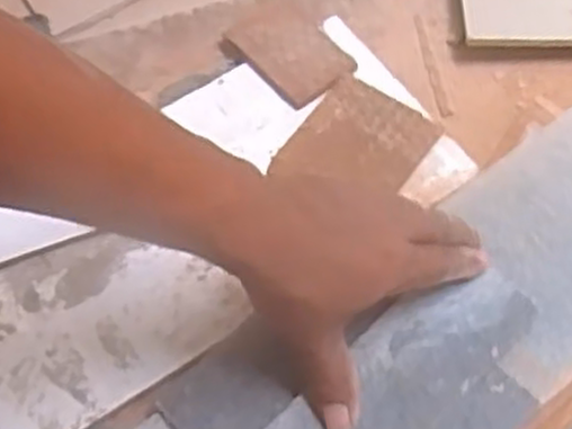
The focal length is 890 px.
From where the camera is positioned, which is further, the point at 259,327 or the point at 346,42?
the point at 346,42

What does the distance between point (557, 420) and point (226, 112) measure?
286mm

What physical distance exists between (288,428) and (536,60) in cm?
32.4

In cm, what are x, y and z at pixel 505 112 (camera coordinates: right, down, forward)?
(15.2, -7.1, 60.8)

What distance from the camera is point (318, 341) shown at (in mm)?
452

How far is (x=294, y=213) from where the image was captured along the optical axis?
416mm

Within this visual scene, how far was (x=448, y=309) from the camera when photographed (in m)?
0.51

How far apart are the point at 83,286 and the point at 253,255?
0.614 ft

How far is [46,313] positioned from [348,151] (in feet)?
0.70

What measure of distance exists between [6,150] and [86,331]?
0.24 meters

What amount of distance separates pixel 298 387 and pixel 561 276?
17.3 cm

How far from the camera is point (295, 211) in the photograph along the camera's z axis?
419mm

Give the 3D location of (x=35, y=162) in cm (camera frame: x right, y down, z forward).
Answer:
(-9.2, -1.9, 32.9)

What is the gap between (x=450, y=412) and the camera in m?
0.49

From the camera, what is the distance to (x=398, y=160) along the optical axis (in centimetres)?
57.5

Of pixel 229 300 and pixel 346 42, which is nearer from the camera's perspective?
pixel 229 300

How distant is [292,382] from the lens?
49.5cm

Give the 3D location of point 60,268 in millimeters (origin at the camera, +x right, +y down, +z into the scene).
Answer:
(-141, 33, 563)

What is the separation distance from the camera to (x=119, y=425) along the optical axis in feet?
1.70

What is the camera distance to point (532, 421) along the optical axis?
501 mm
